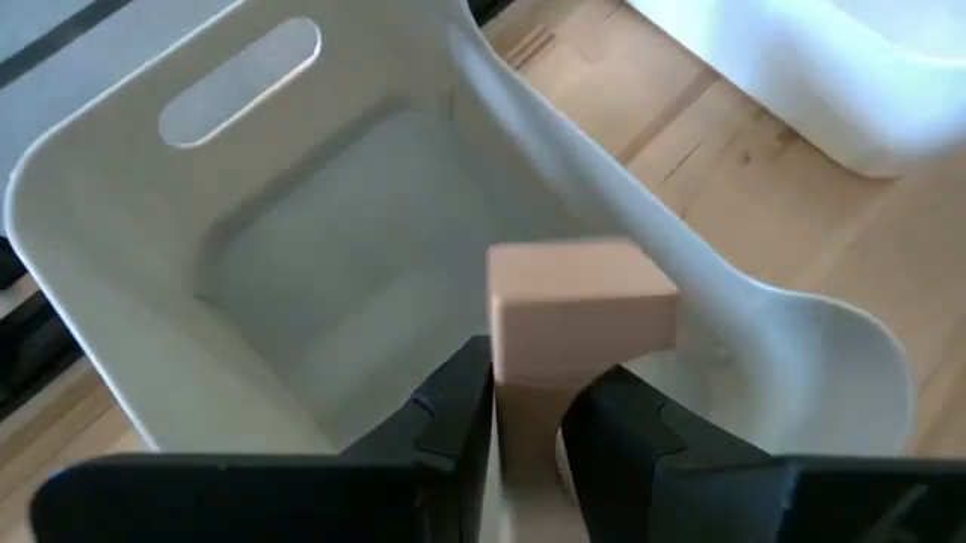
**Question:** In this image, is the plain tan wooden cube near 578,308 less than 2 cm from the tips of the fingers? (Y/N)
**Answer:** N

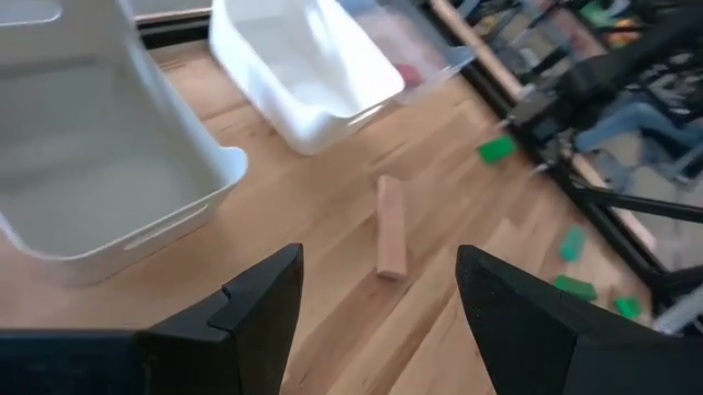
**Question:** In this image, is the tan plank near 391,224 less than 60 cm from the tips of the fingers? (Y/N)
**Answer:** Y

